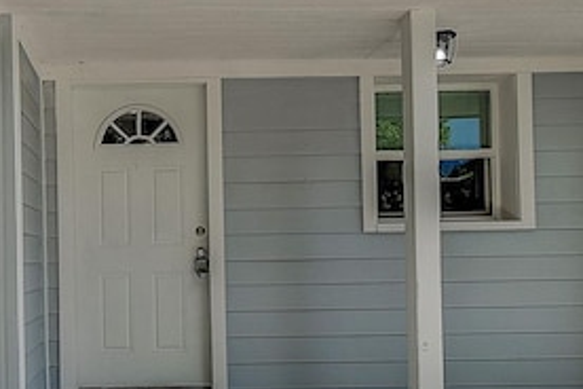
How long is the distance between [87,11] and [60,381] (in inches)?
90.0

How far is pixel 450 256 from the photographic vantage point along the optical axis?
462 centimetres

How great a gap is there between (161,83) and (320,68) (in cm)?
101

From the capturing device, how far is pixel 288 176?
4432 millimetres

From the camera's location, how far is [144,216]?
430cm

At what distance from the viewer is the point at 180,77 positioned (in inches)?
170

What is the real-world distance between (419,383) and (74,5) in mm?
2464

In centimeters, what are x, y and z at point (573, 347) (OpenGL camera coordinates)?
(176, -100, -471)

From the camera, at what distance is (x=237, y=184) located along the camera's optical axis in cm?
437

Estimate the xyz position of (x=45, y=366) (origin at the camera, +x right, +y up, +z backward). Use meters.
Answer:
(-1.52, -1.06, -3.91)

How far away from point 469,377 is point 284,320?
125 centimetres

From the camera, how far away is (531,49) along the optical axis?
4500 millimetres

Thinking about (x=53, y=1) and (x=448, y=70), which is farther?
(x=448, y=70)

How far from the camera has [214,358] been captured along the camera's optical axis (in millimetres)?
4228

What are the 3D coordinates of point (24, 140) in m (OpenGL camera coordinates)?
(-1.44, 0.30, -3.47)

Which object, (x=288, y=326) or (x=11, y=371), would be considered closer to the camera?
(x=11, y=371)

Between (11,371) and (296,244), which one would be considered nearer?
(11,371)

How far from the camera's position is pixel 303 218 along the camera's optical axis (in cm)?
442

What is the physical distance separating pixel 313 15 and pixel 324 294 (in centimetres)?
176

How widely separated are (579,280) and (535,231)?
41cm

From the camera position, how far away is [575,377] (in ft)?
15.4
